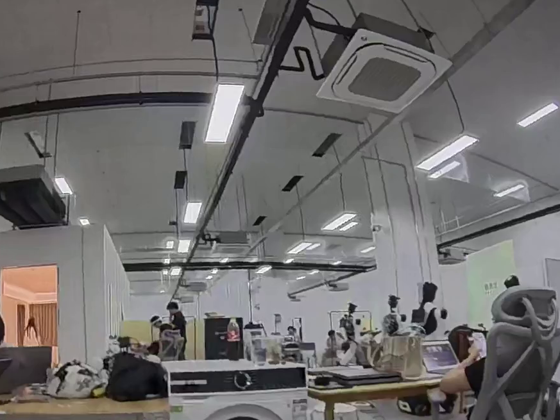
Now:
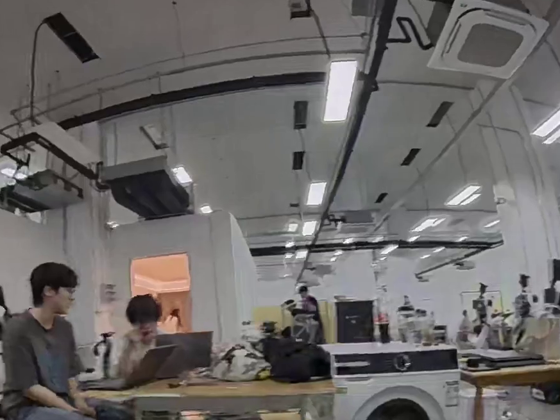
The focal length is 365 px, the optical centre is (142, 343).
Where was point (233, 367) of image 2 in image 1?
[66, 383]
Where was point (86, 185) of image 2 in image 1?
out of view
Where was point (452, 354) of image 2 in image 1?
[300, 373]
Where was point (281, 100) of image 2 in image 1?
[170, 119]
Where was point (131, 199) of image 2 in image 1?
[5, 206]
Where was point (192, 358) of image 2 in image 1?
[30, 373]
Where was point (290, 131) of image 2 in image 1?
[175, 150]
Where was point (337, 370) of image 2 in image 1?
[173, 388]
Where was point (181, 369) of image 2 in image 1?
[17, 384]
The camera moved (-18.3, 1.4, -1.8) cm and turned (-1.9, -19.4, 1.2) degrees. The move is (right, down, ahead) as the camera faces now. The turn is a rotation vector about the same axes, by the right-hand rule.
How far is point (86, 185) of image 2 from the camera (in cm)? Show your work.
Same point in image 1: out of view, so can't triangulate
Depth ≈ 626.6 cm
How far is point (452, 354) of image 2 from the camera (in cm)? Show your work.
Same point in image 1: (300, 373)
Lens distortion: too large to triangulate
Depth ≈ 115.0 cm
